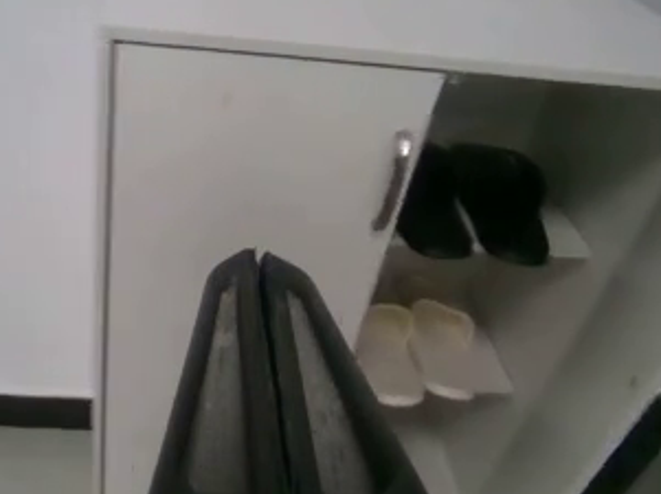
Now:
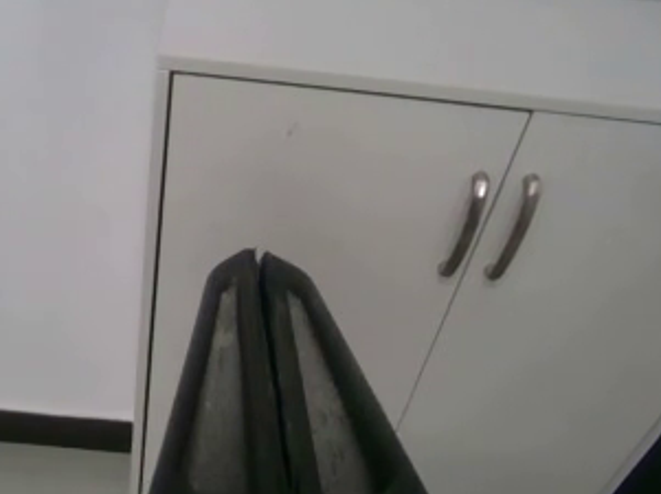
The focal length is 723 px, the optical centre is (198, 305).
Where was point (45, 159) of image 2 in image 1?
[0, 140]
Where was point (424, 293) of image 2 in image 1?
[360, 247]
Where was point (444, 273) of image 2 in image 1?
[376, 227]
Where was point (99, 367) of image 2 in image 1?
[54, 346]
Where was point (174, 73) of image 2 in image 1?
[116, 42]
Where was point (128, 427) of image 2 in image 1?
[87, 403]
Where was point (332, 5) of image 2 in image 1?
out of view
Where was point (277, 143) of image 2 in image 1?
[216, 107]
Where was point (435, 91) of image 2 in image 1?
[358, 55]
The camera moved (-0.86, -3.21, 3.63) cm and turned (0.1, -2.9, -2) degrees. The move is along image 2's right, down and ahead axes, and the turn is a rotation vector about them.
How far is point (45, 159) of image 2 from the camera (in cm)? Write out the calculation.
Same point in image 1: (0, 140)
Lens distortion: small
Corrected for the turn = (0, 140) rotated by (-0.1, 2.9, 2) degrees = (45, 137)
Disparity in y = 137 - 159 = -22 px
Pixels from centre = 137 - 305 = -168 px
Depth = (focal length × move down - pixels from centre × move ahead) / disparity = (723 × (-3.21) - (-168) × 3.63) / (-22) = (-2320.83 - (-609.84)) / (-22) = -1710.99 / (-22) = 77.8 cm
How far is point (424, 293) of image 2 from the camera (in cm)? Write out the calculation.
Same point in image 1: (360, 247)
Lens distortion: small
Corrected for the turn = (360, 247) rotated by (-0.1, 2.9, 2) degrees = (401, 254)
Disparity in y = 254 - 293 = -39 px
Pixels from centre = 254 - 305 = -51 px
Depth = (focal length × move down - pixels from centre × move ahead) / disparity = (723 × (-3.21) - (-51) × 3.63) / (-39) = (-2320.83 - (-185.13)) / (-39) = -2135.7 / (-39) = 54.8 cm
